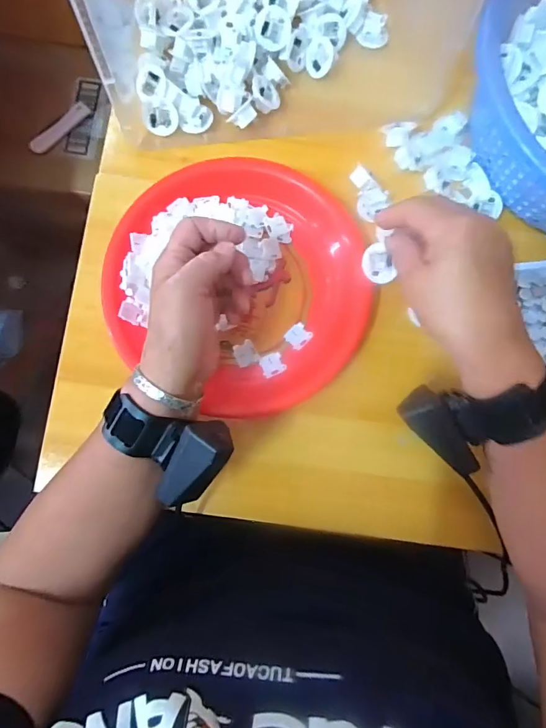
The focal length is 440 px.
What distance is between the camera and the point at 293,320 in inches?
15.95

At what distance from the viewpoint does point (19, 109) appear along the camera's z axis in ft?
2.60

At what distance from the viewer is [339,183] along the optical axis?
449 millimetres

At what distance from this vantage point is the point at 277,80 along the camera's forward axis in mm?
419

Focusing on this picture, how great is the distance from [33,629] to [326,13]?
58.5 centimetres

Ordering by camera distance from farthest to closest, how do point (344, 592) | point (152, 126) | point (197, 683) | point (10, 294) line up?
point (10, 294)
point (152, 126)
point (344, 592)
point (197, 683)

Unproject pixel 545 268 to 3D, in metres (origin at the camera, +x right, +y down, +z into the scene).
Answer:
(0.245, -0.086, 0.395)

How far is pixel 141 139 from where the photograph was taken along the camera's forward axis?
415 millimetres

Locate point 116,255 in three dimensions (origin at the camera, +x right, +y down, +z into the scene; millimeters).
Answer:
(-136, -95, 384)

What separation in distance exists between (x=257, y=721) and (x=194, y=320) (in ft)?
0.74

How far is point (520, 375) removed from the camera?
284 millimetres

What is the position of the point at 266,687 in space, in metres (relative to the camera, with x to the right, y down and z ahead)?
(-0.003, 0.171, 0.233)

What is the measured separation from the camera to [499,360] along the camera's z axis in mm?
287

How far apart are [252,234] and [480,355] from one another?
0.735ft

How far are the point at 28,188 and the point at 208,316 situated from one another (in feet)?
2.58

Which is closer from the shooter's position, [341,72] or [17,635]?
[17,635]

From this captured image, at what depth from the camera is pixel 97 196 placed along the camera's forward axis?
0.41m

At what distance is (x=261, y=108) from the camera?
0.42m

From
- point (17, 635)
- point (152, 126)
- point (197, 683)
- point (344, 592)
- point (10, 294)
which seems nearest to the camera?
point (197, 683)

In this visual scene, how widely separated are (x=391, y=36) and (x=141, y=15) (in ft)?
0.81

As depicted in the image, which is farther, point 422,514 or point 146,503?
point 422,514

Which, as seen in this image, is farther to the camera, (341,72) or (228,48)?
(341,72)

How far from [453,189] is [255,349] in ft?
0.80
